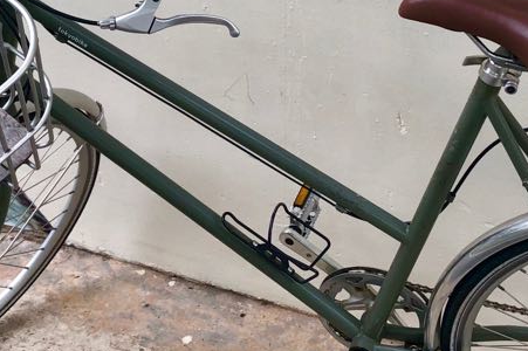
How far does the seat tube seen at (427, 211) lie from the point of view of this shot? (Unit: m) It's about 1.19 metres away.
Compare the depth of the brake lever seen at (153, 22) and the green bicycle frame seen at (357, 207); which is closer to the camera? The brake lever is in front.
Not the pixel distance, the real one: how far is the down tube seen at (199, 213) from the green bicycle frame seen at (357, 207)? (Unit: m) That's roughly 0.21 metres.
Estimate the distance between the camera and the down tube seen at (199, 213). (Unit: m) Somewhere near 1.29 metres.
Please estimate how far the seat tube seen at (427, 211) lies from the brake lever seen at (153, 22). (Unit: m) 0.41 metres or so.
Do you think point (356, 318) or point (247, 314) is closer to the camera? That would be point (356, 318).
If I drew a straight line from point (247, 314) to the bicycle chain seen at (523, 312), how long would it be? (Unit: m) I'd say 0.54 metres.
